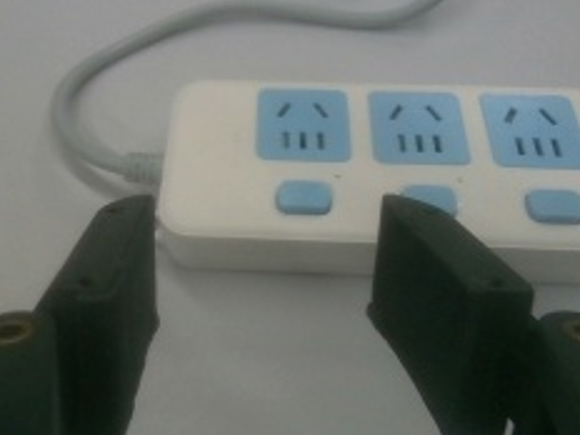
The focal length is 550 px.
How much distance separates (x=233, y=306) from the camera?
19.9 centimetres

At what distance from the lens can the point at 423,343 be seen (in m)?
0.09

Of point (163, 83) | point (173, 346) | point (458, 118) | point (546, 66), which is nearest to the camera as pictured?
point (173, 346)

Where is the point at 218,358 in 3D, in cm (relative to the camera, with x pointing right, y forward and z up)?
(-2.5, 19.0, -4.9)

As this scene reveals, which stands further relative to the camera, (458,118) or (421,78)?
(421,78)

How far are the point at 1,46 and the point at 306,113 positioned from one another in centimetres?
16.6

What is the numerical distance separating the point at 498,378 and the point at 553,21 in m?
0.26

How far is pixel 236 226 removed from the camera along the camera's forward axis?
182 mm

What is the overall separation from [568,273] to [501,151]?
4.8cm

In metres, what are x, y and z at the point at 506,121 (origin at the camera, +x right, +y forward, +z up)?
(0.079, 0.211, 0.036)

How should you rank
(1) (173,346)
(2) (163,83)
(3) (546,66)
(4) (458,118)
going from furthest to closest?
1. (3) (546,66)
2. (2) (163,83)
3. (4) (458,118)
4. (1) (173,346)

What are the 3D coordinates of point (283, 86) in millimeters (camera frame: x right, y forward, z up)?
(-3, 215, 52)

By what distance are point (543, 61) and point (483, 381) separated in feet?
0.78

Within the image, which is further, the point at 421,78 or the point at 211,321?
the point at 421,78

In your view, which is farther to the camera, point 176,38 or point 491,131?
point 176,38

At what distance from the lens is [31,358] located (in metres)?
0.06

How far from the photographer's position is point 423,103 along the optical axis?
213 mm

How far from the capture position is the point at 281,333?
196 millimetres

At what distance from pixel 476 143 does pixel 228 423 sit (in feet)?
0.43

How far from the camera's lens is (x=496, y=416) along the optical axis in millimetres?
79

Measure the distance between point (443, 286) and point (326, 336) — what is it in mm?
121

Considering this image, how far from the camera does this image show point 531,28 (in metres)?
0.28

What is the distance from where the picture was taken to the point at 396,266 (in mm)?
96
